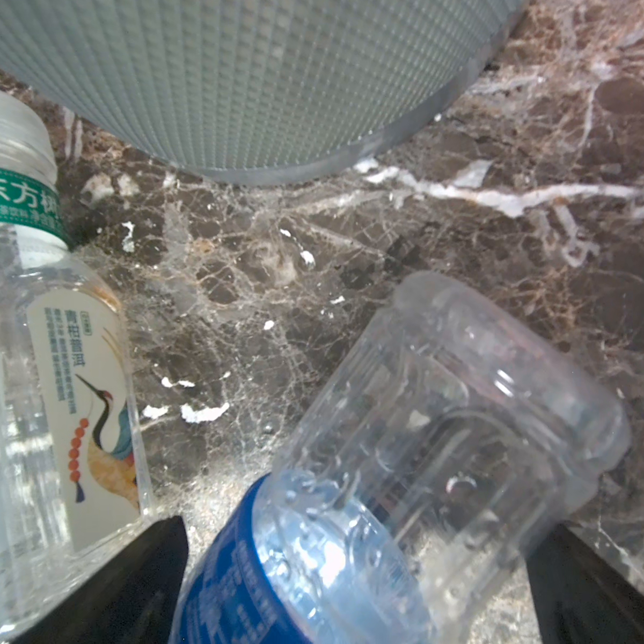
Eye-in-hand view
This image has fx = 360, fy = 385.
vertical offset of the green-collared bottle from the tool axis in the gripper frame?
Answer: up by 0.9 cm
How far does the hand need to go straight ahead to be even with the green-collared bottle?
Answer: 1.1 cm
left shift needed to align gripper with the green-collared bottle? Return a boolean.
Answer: true
